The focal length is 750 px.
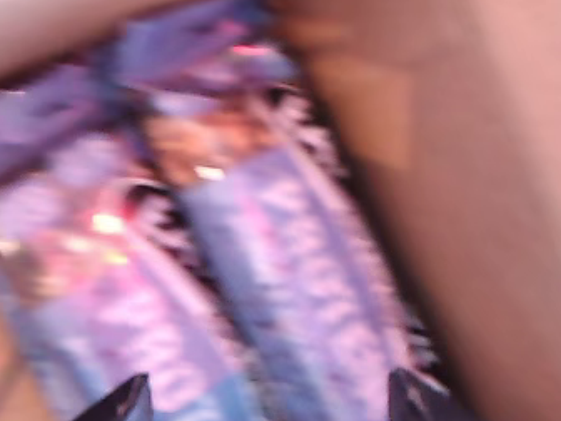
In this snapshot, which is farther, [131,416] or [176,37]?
[176,37]

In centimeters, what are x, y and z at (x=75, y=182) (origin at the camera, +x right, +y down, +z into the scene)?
(-4.0, -0.5, 14.8)

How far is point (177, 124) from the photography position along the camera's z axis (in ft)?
0.505

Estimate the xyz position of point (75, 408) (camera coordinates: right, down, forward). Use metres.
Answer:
(-0.043, 0.041, 0.154)

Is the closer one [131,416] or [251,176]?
[131,416]

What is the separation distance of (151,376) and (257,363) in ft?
0.080

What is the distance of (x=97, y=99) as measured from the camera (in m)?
0.153

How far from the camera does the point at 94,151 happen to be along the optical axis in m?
0.150

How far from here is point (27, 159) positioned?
14.6 cm

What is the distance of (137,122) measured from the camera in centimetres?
15.4

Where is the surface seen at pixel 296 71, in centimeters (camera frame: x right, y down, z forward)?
(0.4, -3.3, 17.8)

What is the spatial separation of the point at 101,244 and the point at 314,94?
0.066 metres

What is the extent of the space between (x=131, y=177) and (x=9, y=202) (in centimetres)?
2.4

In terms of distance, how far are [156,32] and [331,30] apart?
0.126ft

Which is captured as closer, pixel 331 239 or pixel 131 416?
pixel 131 416

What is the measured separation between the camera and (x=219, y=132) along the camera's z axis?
0.157 meters

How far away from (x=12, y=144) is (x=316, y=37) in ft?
0.232

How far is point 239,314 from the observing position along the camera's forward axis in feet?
0.526

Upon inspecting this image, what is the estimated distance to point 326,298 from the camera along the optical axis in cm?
16.4

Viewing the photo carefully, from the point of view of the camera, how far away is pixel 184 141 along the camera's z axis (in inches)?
6.07
